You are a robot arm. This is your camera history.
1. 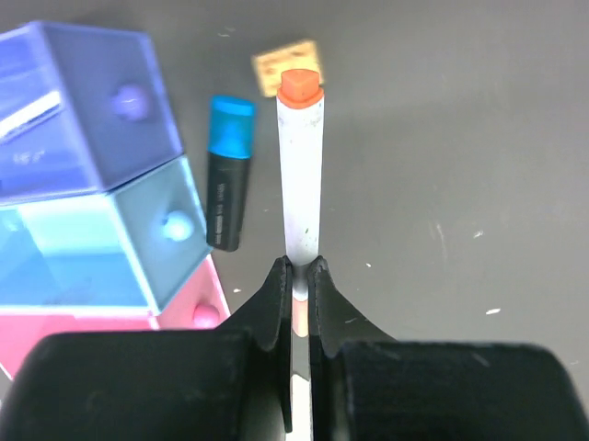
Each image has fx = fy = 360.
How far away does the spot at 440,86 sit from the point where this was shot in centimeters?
19.0

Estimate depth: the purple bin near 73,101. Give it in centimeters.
15.8

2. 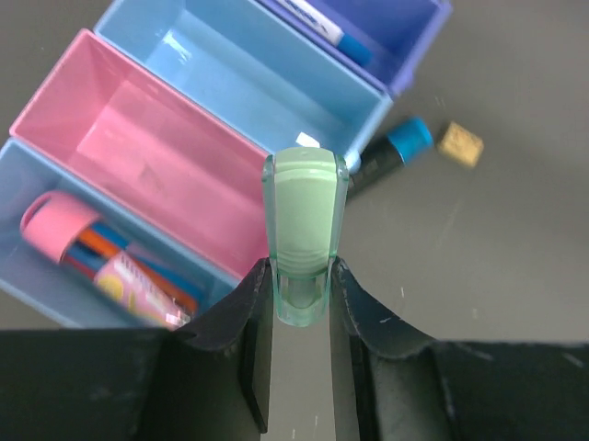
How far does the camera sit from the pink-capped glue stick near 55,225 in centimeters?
22.8

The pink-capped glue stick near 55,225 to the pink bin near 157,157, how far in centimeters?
8.5

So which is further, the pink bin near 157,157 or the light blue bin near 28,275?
pink bin

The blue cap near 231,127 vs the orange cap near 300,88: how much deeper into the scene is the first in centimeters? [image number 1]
11.9

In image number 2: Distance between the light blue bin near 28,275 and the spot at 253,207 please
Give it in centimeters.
15.4

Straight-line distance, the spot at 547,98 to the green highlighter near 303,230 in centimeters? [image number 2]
33.0

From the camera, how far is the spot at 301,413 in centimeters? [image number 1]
32.8

